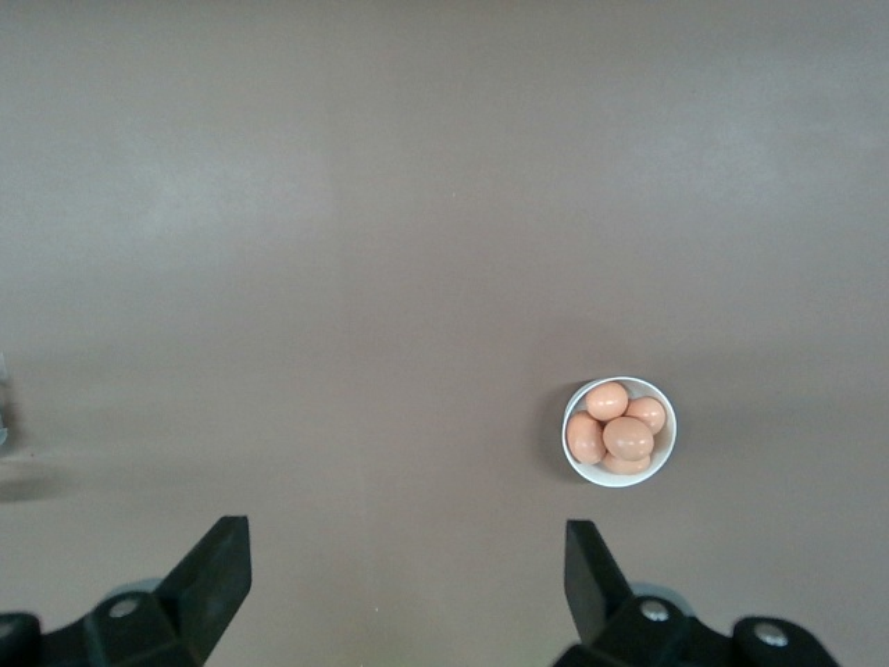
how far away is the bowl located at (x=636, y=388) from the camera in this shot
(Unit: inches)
It's roughly 22.5 in from the lens.
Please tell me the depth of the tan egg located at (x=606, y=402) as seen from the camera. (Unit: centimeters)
It's about 55.0 cm away.
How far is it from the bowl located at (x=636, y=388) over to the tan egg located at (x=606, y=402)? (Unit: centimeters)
Just about 4.6 cm.
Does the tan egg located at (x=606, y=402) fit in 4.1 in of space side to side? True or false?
True.
